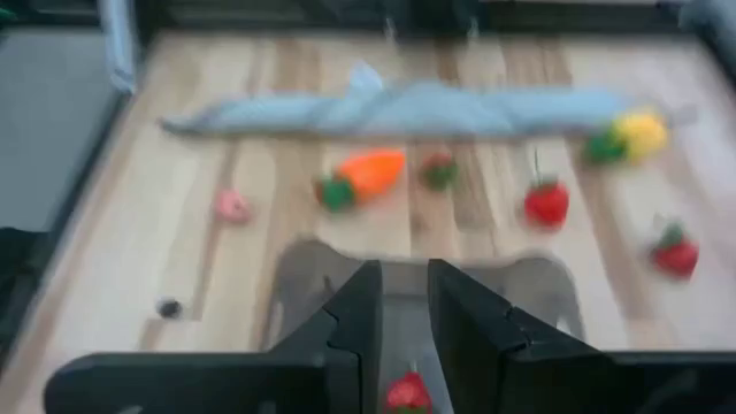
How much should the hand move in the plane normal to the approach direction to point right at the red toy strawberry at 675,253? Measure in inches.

right: 9.9 in; down: 3.6 in

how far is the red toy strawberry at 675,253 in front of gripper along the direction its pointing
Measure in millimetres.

188 mm

